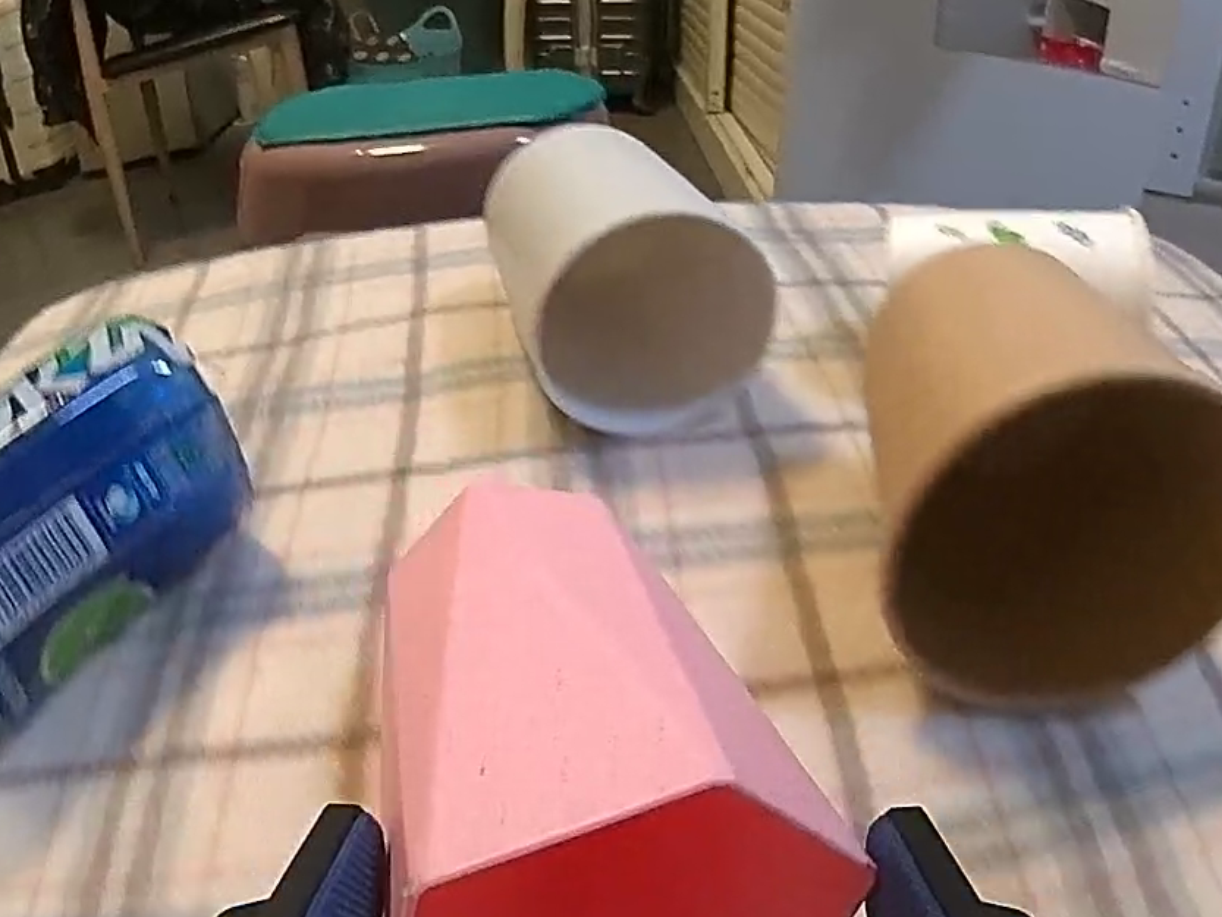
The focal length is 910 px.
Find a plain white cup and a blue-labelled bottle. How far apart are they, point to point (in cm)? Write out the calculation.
Plain white cup: pixel (643, 311), depth ≈ 23.9 cm
Blue-labelled bottle: pixel (49, 509), depth ≈ 17.0 cm
Difference in the image plane ≈ 14.4 cm
Depth difference = 23.9 - 17.0 = 6.9 cm
Distance = √(difference in the image plane² + depth difference²) = √(14.4² + 6.9²) = 16.0 cm
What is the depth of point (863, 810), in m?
0.17
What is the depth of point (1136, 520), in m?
0.19
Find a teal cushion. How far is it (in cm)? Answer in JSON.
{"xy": [358, 112], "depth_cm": 68.7}
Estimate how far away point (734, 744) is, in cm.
10.3
